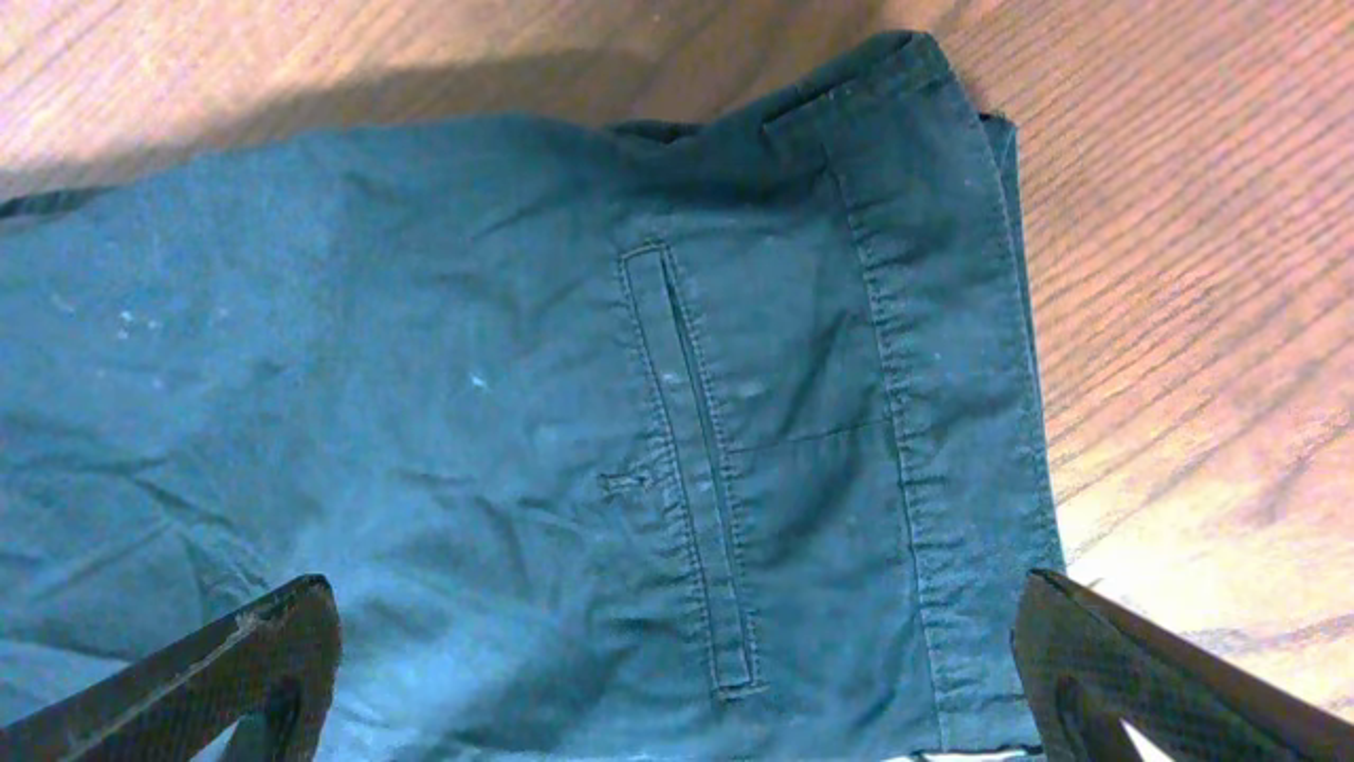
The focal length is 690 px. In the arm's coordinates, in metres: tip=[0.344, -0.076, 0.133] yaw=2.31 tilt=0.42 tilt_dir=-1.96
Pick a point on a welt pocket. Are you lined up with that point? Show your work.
Welt pocket: pixel (688, 487)
Going straight down, the gripper lands at: (748, 462)
Error right in the picture ≈ -0.020 m
Error up in the picture ≈ -0.010 m
Picture right, in the arm's axes = (cos(yaw), sin(yaw)) = (cos(2.31), sin(2.31)) = (-0.674, 0.739)
Picture up, in the arm's axes = (-sin(yaw), cos(yaw)) = (-0.739, -0.674)
Move = error right × picture right + error up × picture up = -0.020 × (-0.674, 0.739) + (-0.010) × (-0.739, -0.674) = (0.021, -0.008) m
New position = tip + move = (0.344, -0.076) + (0.021, -0.008) = (0.365, -0.084) m
Distance to move = √(0.021² + (-0.008)²) = 0.022 m
Lined up (within 0.02 m)? 0.022 ≥ 0.02, so no
